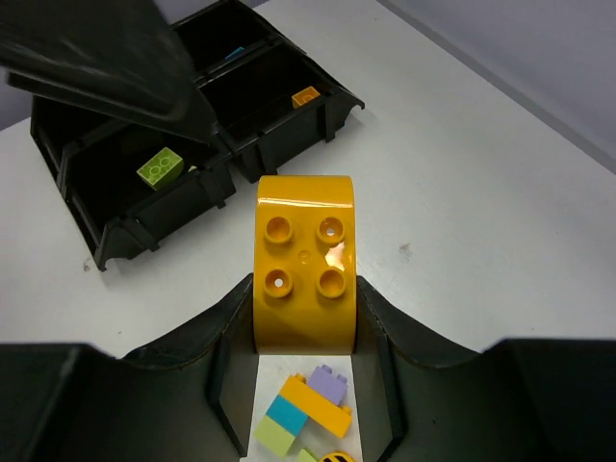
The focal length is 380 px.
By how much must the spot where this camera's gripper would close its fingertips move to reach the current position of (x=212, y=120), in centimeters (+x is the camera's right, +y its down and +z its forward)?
(-3.8, -6.5, 0.7)

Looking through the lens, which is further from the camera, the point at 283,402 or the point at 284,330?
the point at 283,402

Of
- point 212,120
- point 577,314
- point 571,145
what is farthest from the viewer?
point 571,145

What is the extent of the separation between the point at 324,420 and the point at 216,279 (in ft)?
0.593

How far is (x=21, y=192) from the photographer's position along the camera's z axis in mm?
484

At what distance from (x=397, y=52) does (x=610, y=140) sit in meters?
0.294

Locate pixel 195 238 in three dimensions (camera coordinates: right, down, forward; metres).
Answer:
(-0.124, 0.010, 0.433)

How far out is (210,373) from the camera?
73 millimetres

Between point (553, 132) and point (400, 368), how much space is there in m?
0.516

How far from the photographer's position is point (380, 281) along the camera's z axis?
0.393 m

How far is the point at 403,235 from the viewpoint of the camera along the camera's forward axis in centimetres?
41.5

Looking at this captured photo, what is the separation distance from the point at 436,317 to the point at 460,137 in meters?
0.234

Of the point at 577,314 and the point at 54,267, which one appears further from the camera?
the point at 54,267

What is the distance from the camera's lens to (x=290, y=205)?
0.400 feet

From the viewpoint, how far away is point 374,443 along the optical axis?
8.5cm

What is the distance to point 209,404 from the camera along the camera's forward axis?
0.235 feet

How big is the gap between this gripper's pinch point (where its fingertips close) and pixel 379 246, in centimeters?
27.4

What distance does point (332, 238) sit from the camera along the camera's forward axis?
0.118 m

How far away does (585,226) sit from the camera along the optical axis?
1.324ft

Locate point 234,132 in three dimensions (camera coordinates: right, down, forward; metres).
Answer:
(-0.093, -0.128, 0.500)

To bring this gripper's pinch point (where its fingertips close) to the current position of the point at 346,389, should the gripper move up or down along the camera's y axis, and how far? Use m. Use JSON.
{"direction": "down", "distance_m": 0.115}

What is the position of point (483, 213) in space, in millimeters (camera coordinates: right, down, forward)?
(199, -18, 420)

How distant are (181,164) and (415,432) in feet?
1.461

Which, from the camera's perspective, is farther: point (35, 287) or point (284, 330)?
point (35, 287)

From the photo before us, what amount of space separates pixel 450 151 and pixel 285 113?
0.219m

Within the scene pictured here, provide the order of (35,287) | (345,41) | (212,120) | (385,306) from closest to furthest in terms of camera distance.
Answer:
(385,306), (212,120), (35,287), (345,41)

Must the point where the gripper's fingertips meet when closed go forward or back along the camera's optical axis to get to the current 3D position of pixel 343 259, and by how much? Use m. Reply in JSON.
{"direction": "back", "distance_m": 0.033}
